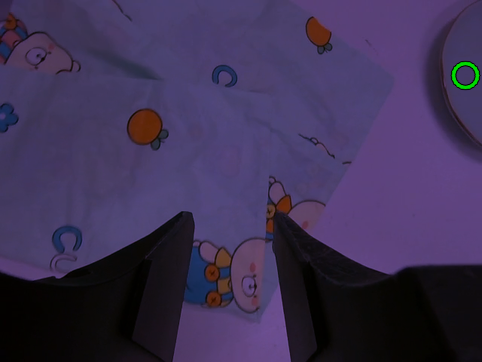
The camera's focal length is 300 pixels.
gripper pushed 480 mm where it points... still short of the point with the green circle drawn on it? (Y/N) N
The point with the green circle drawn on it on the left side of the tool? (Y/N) N
